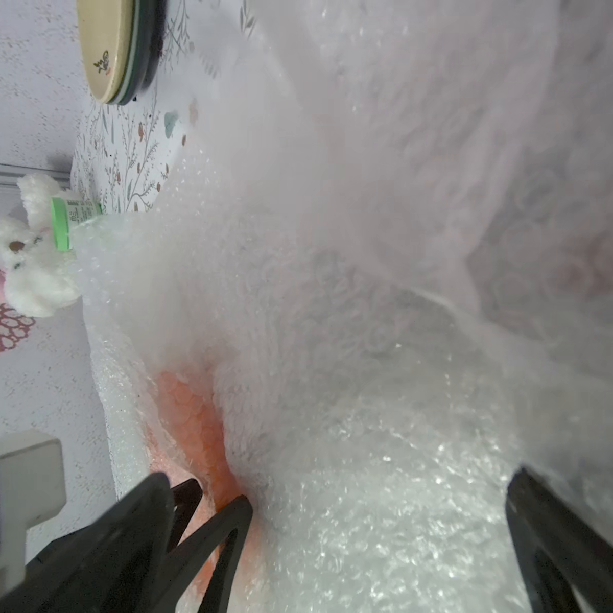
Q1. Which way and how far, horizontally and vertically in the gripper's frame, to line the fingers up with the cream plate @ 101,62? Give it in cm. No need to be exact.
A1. left by 22 cm, up by 13 cm

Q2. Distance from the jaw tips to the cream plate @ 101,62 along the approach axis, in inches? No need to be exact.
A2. approximately 12 in

